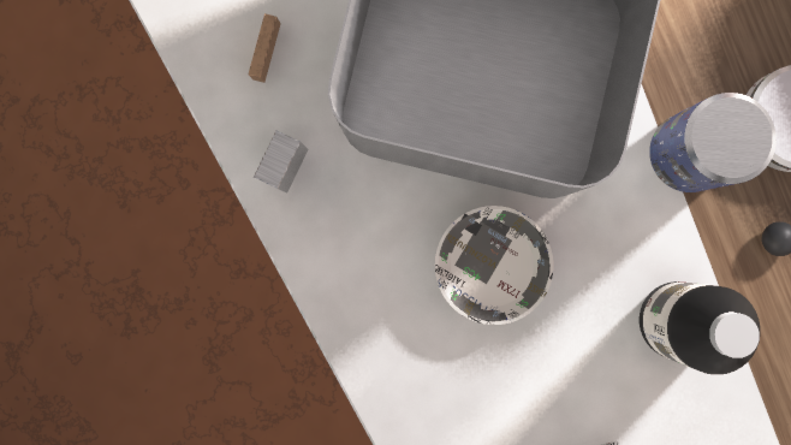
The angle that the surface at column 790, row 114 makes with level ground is 0 deg.
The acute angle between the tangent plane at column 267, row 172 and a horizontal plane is 0 deg.
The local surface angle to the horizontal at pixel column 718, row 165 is 0 deg.
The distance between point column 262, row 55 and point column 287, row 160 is 4 inches.
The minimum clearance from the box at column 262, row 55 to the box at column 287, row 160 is 2 inches.
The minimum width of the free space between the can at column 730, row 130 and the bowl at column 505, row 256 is 4 inches.
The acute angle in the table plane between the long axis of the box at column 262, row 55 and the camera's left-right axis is 75 deg.
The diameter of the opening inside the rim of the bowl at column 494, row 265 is 4 inches.
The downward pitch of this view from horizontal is 88 deg.
